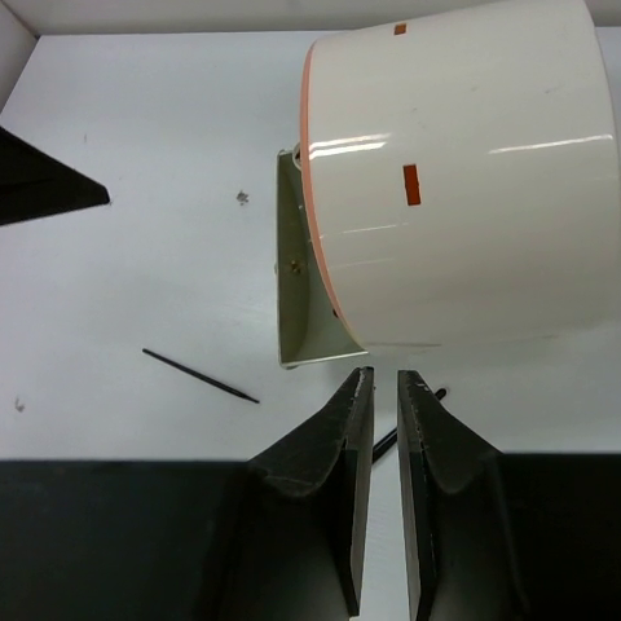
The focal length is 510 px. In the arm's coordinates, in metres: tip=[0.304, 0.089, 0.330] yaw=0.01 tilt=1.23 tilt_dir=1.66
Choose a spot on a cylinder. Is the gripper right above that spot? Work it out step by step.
Cylinder: at (461, 171)
Where the gripper would land: (475, 463)
Gap right in the picture ≈ 0.020 m, after correcting for the viewing angle (in raw pixels, the point is left of the landing spot)
Gap up in the picture ≈ 0.131 m
Picture right, in the arm's axes = (cos(yaw), sin(yaw)) = (cos(0.01), sin(0.01)) = (1.000, 0.010)
Picture up, in the arm's axes = (-sin(yaw), cos(yaw)) = (-0.010, 1.000)
Move = gap right × picture right + gap up × picture up = 0.020 × (1.000, 0.010) + 0.131 × (-0.010, 1.000) = (0.019, 0.131) m
New position = tip + move = (0.304, 0.089) + (0.019, 0.131) = (0.323, 0.220) m
Distance to move = √(0.019² + 0.131²) = 0.132 m
Lined up (within 0.02 m)? 0.132 ≥ 0.02, so no
